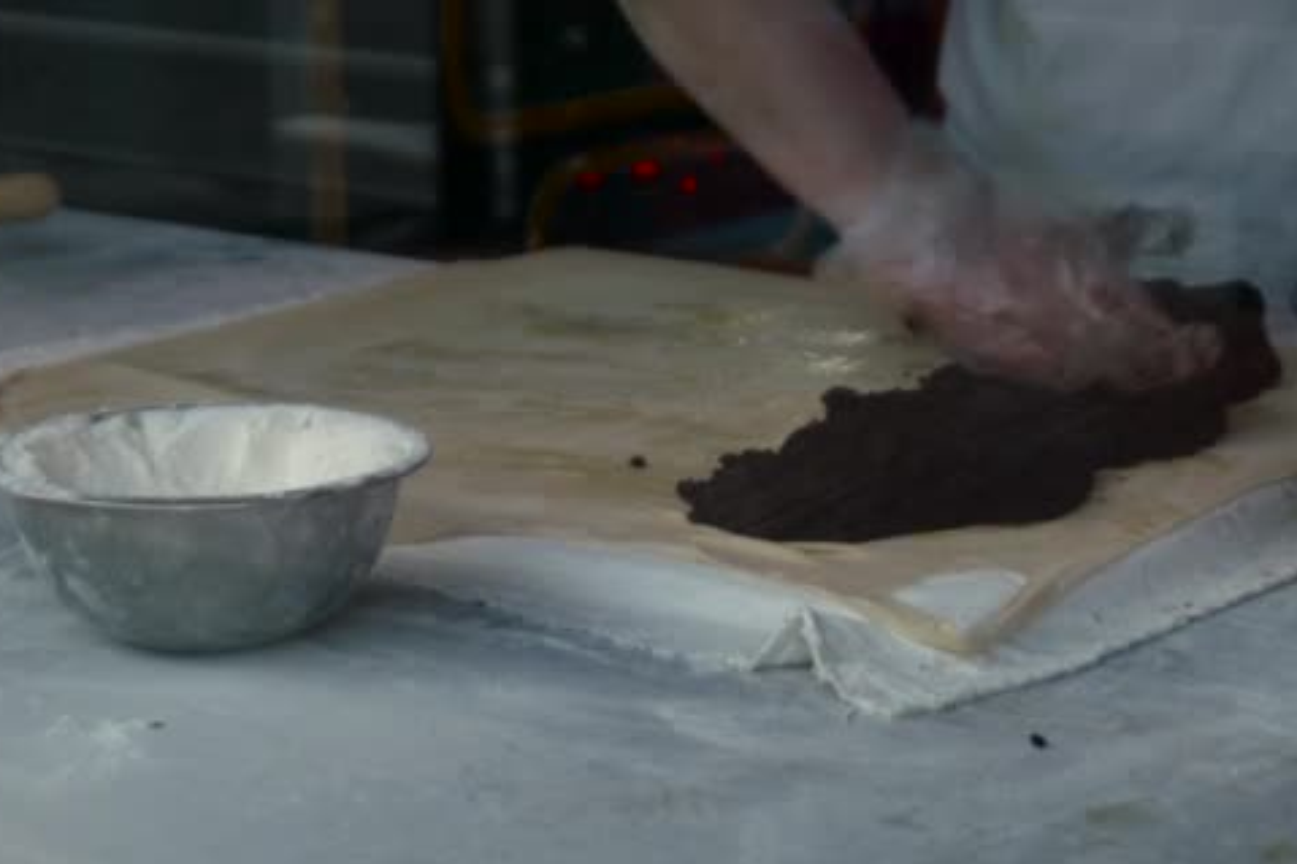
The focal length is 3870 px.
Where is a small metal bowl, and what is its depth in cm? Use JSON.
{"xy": [201, 529], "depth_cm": 174.8}
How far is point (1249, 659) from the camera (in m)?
1.85
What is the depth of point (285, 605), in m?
1.81
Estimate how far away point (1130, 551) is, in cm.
194.0
